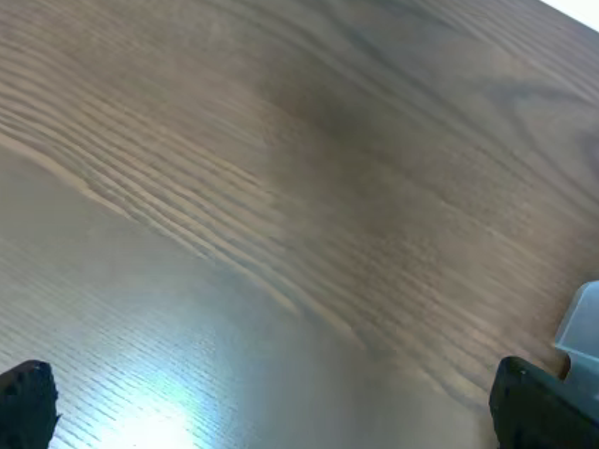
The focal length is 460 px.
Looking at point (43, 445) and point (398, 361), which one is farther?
point (398, 361)

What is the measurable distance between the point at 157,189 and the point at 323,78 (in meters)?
0.171

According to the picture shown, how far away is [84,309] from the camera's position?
1.146 ft

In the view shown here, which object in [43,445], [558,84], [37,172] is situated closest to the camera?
[43,445]

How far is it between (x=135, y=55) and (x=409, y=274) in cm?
29.6

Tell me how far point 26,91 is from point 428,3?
14.15 inches

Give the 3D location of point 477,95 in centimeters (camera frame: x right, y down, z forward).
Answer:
(15.8, -11.5, 42.1)

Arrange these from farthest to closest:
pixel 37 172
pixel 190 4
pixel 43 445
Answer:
pixel 190 4 → pixel 37 172 → pixel 43 445

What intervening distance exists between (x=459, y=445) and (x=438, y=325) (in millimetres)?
98

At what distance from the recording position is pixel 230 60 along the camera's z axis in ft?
1.278

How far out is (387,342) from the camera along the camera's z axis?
384mm

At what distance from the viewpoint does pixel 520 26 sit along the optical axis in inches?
17.11

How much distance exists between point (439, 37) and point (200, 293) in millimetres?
309

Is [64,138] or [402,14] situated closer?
[64,138]

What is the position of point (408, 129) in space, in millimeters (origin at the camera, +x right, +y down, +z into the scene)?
(94, -82, 407)

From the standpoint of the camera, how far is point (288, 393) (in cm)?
36.7

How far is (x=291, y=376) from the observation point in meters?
0.369

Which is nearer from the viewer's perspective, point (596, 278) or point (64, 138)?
point (64, 138)

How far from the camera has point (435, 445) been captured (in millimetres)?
382

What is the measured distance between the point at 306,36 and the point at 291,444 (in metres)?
0.341

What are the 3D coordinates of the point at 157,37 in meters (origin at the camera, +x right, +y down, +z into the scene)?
(-0.121, -0.160, 0.382)

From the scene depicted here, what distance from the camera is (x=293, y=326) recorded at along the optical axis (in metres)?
0.374

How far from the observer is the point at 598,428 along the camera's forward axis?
69 mm
